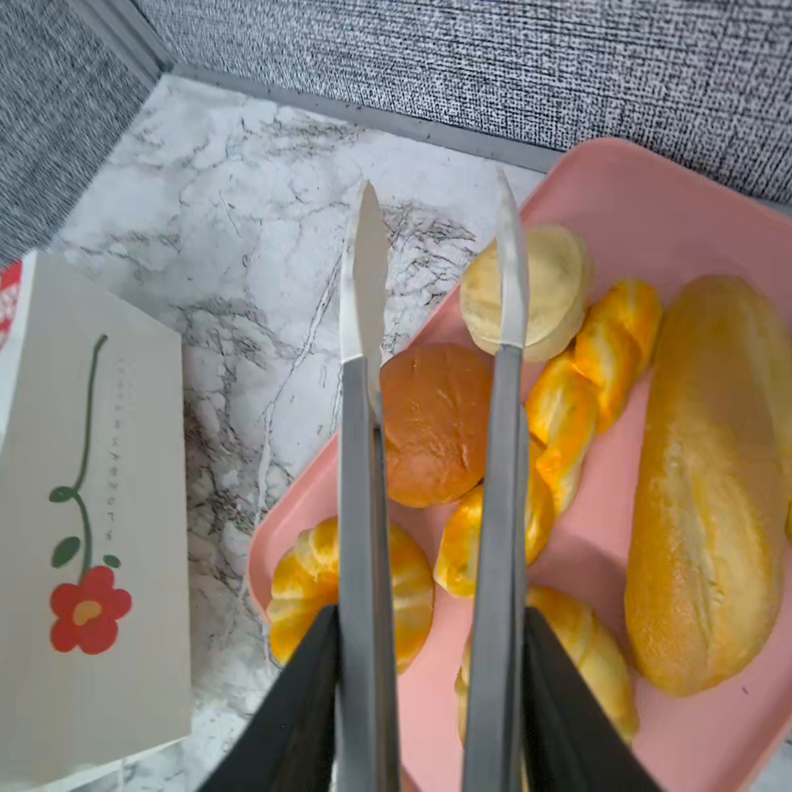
Estimate how much forward motion is left before the fingertips come level with the pink tray near (x=666, y=226). (in millimetres)
Answer:
236 mm
Determine the left-right offset of the paper bag near (x=6, y=587) from the fingertips. (in millimetres)
Answer:
191 mm to the left
Left or right of the gripper: the pink tray near (x=666, y=226)?
Answer:
Right
Determine if the end effector, advanced 40 mm along its pointing direction, would still be short of the paper bag near (x=6, y=587).
Answer:
Yes
Gripper-frame vertical error to the pink tray near (x=666, y=226), in millimetres?
Answer:
42 mm up
